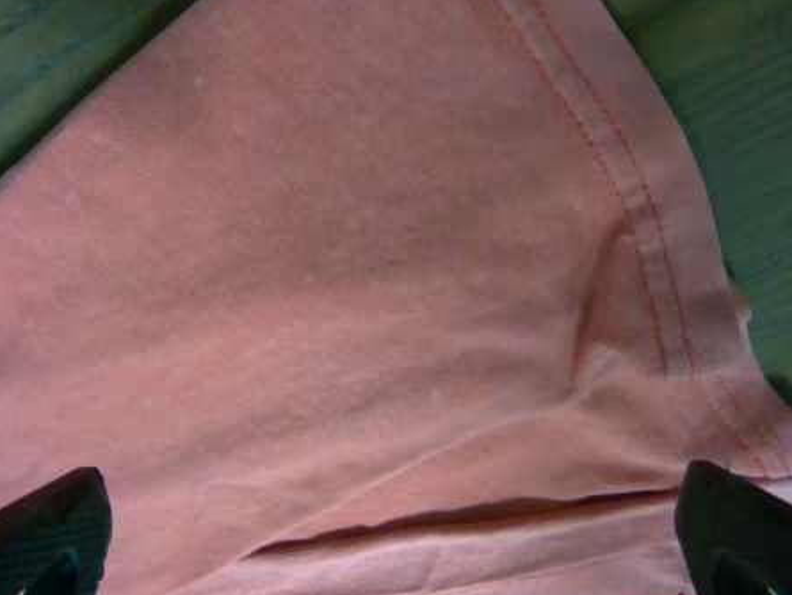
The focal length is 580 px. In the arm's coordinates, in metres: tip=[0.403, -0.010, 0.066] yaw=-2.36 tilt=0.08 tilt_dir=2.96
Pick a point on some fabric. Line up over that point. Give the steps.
Fabric: at (331, 294)
Where the gripper would land: (376, 293)
Error right in the image ≈ -0.013 m
Error up in the image ≈ 0.000 m
Image right, in the arm's axes = (cos(yaw), sin(yaw)) = (cos(-2.36), sin(-2.36)) = (-0.710, -0.704)
Image up, in the arm's axes = (-sin(yaw), cos(yaw)) = (0.704, -0.710)
Move = error right * image right + error up * image up = -0.013 * (-0.710, -0.704) + 0.000 * (0.704, -0.710) = (0.009, 0.009) m
New position = tip + move = (0.403, -0.010) + (0.009, 0.009) = (0.412, -0.001) m
Distance to move = sqrt(0.009^2 + 0.009^2) = 0.013 m
Lined up already (within 0.02 m)? 0.013 < 0.02, so yes
